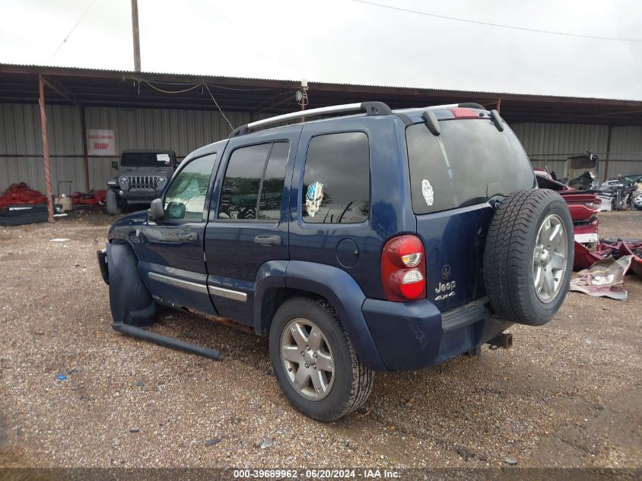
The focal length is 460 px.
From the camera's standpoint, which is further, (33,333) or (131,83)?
(131,83)

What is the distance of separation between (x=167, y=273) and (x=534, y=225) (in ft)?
9.65

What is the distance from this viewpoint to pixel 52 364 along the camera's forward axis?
3785mm

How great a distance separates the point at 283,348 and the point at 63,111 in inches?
759

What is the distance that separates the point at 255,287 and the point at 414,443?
1.37m

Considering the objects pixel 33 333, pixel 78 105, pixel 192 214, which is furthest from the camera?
pixel 78 105

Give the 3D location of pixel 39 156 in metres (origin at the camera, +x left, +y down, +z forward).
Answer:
(11.07, -3.32, 18.01)

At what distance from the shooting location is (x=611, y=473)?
7.88 feet

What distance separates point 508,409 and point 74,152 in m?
19.8

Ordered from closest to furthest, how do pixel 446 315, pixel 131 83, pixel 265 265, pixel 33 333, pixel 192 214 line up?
pixel 446 315 < pixel 265 265 < pixel 192 214 < pixel 33 333 < pixel 131 83

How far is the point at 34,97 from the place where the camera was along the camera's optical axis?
678 inches

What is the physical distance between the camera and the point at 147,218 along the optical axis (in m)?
4.29

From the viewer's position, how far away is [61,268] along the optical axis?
24.6ft

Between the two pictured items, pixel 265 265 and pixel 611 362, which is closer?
pixel 265 265

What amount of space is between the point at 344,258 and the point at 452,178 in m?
0.78

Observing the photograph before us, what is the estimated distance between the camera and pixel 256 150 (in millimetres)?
3326

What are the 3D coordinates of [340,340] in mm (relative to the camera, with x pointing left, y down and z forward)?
(-111, 572, 2613)

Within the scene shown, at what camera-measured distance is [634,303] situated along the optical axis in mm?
5491

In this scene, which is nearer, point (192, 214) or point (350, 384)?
point (350, 384)

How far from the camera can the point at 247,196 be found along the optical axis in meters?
3.27

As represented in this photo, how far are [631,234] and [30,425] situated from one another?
13.2 m

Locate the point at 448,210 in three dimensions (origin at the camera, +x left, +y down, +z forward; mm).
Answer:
(-707, -169, 2544)

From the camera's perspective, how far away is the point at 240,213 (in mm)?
3293
